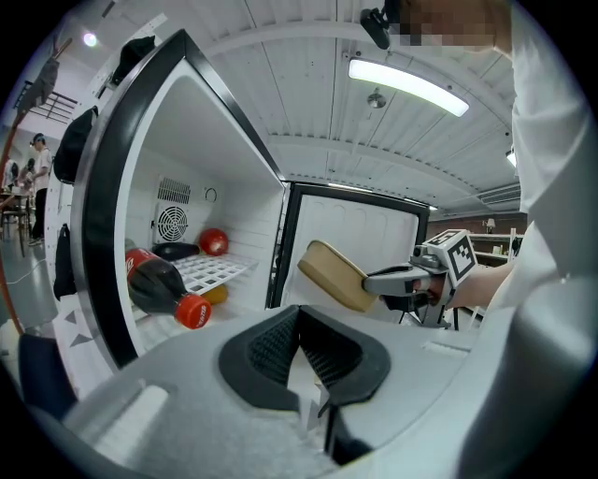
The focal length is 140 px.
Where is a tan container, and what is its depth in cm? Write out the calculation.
Position in the image: (322, 263)
Edges: (326, 291), (350, 262)
Apparent span = √((350 - 326)² + (291 - 262)²) = 38 px
Real span ≈ 6.2 cm
Depth = focal length × real span / apparent span = 140 × 6.2 / 38 = 22.8 cm
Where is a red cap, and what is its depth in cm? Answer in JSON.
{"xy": [193, 310], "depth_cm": 9.3}
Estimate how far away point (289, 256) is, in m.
0.402
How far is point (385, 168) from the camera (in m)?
2.803
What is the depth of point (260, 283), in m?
0.426
